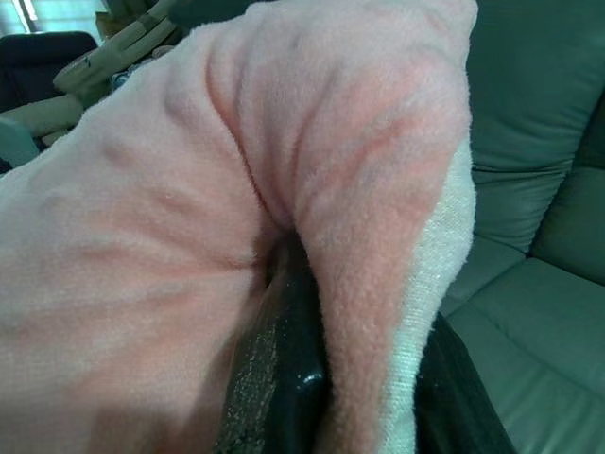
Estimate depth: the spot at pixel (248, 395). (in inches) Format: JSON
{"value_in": 2.3}
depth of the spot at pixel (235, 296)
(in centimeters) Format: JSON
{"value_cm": 9.8}
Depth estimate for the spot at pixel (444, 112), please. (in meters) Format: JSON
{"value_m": 0.072}
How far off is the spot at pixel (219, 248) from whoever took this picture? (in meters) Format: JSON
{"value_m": 0.099}
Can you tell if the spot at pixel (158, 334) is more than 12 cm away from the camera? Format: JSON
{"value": false}
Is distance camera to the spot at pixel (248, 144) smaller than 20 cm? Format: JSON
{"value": true}
